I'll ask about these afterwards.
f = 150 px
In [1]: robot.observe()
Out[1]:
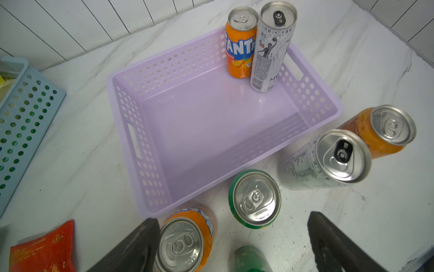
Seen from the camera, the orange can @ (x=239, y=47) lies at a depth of 10.9 inches.
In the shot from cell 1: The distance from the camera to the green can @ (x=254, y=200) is 6.8 inches.
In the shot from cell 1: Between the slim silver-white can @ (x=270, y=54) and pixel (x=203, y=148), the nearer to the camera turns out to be the slim silver-white can @ (x=270, y=54).
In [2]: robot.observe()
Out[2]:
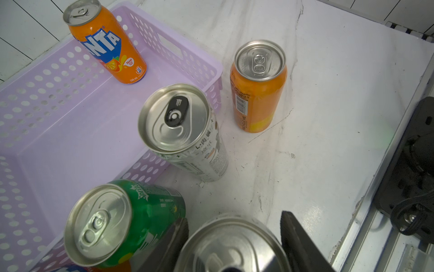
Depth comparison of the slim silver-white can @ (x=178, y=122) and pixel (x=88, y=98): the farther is pixel (x=88, y=98).
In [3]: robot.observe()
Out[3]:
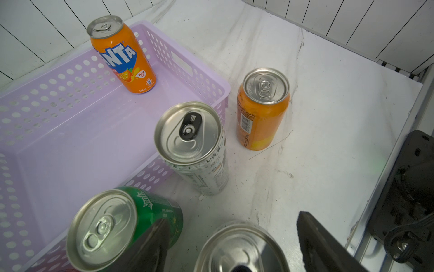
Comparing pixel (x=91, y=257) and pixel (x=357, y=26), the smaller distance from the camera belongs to pixel (x=91, y=257).
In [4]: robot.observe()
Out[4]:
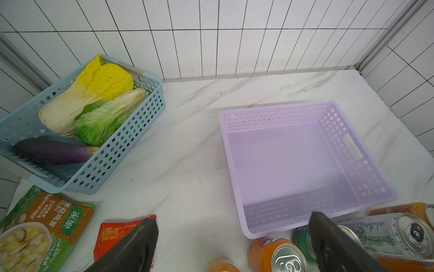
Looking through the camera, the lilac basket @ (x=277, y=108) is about 15.6 inches away.
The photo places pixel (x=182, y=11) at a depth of 15.6 inches.
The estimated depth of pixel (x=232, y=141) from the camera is 16.5 inches.
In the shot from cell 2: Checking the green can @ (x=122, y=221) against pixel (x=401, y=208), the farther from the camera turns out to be pixel (x=401, y=208).
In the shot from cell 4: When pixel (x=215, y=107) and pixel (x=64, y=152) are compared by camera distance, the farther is pixel (x=215, y=107).
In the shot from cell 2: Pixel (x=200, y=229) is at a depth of 2.9 inches.
